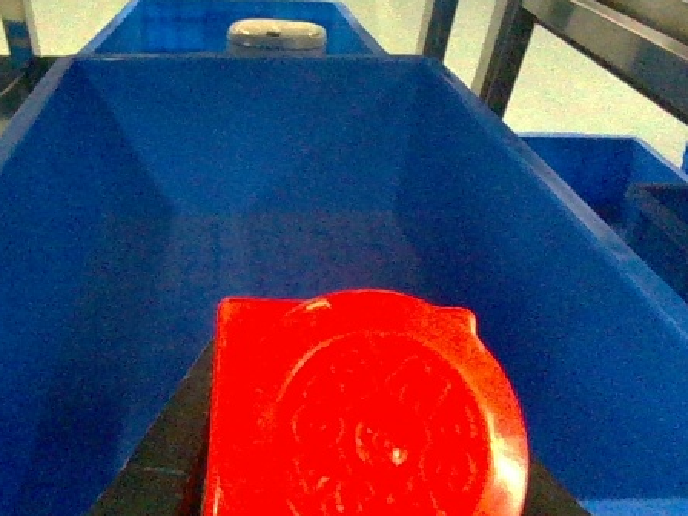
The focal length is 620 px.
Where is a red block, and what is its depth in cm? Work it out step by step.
Position in the image: (366, 433)
Opposite edges: (209, 433), (527, 433)
Size in the image = 527 - 209 = 318 px
Real size: about 3.3 cm
Distance from the camera = focal length * real size / size in the image = 620 * 3.3 / 318 = 6.4 cm
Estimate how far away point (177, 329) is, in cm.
50.7
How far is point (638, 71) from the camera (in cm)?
64.6
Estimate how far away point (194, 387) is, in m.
0.076
